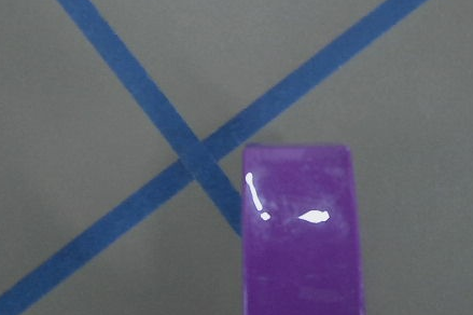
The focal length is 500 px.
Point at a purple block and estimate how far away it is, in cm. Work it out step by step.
Location: (301, 236)
Edges: (244, 249), (359, 248)
Apparent size = √((359 − 244)² + (249 − 248)²) = 115 px
True size ≈ 3.2 cm
Depth = focal length × true size ÷ apparent size = 500 × 3.2 ÷ 115 = 13.9 cm
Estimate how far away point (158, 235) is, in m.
0.184
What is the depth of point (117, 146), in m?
0.188
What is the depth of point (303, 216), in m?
0.139
